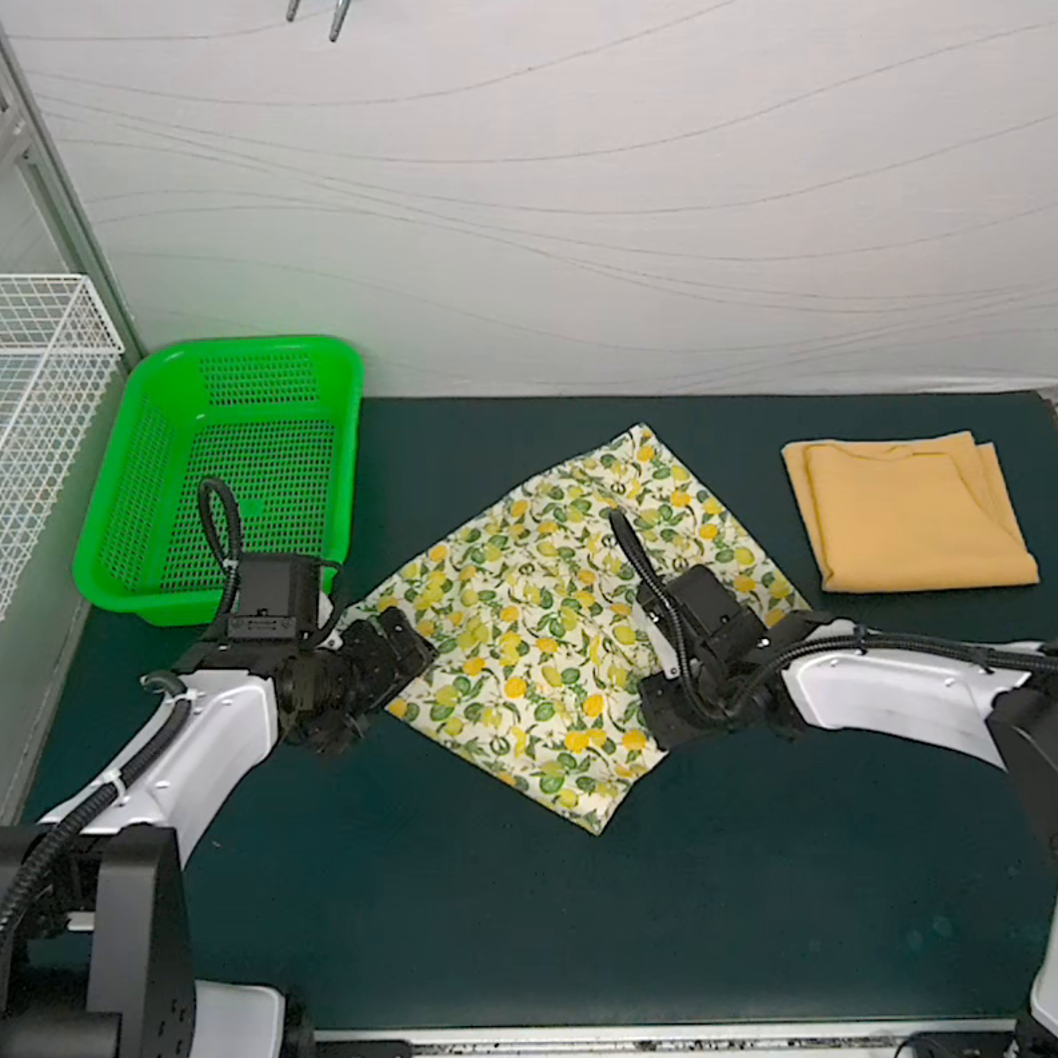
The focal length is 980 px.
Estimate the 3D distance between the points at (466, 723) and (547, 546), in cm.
22.3
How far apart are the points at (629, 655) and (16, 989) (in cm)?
63.1
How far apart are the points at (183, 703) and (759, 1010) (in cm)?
53.3
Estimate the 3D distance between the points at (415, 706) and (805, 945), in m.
0.411
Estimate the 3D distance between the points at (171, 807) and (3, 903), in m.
0.081
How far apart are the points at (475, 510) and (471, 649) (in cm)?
19.7
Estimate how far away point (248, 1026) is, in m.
0.614
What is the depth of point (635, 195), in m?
1.057
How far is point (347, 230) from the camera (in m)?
1.079
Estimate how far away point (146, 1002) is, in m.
0.426
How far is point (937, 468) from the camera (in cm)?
115.6
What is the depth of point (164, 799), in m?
0.493
